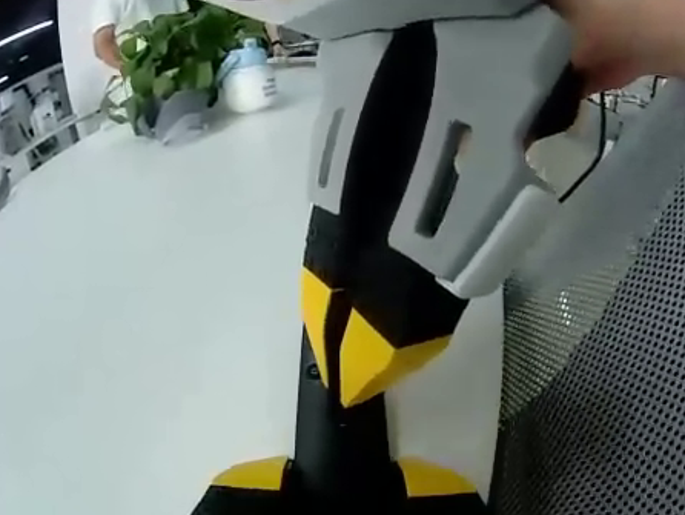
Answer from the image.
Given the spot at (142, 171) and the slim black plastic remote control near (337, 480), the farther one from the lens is the spot at (142, 171).
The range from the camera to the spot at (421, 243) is 76 mm.
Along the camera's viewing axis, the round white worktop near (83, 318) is 166 mm out.
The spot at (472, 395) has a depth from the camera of 133 mm.
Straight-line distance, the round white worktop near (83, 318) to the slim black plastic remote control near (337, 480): 194 mm.
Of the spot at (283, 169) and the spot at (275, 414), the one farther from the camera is the spot at (283, 169).
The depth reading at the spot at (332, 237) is 108 mm.
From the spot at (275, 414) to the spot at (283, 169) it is 223 mm.
